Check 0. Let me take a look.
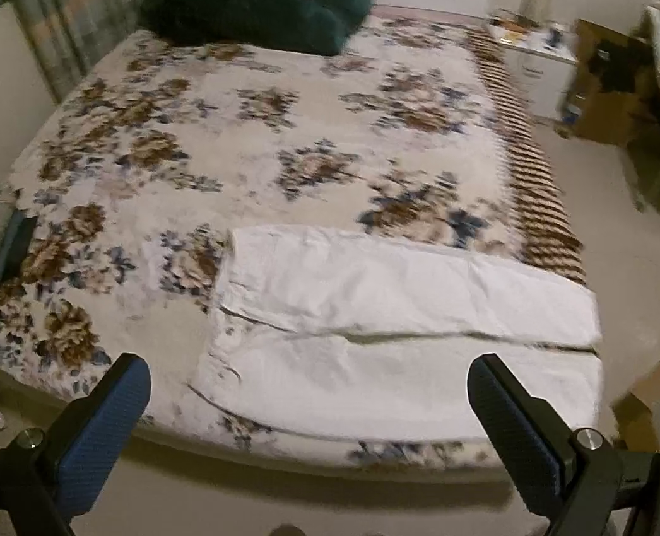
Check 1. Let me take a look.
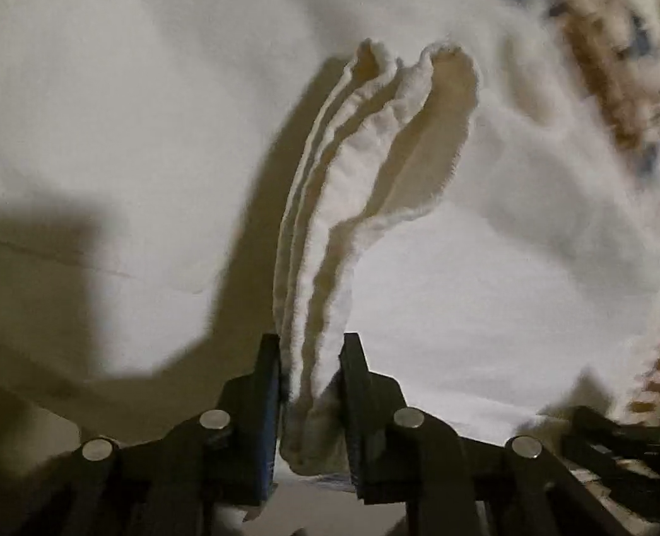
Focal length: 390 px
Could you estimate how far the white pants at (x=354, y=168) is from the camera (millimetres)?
Depth: 114 millimeters.
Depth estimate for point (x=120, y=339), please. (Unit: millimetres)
Depth: 117 millimeters.
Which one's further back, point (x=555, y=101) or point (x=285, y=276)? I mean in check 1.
I think point (x=555, y=101).
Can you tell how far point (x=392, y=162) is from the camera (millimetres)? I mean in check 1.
It's roughly 122 millimeters from the lens.
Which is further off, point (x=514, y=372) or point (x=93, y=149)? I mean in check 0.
It would be point (x=93, y=149).
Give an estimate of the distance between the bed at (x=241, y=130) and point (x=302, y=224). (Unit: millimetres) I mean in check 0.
That's roughly 377 millimeters.
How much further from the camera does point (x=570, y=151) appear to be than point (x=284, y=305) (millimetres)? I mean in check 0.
I'd say 946 millimeters.
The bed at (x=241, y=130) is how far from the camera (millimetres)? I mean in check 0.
I'd estimate 1005 millimeters.
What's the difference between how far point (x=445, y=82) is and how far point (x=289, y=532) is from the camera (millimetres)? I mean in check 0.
Around 274 millimeters deeper.
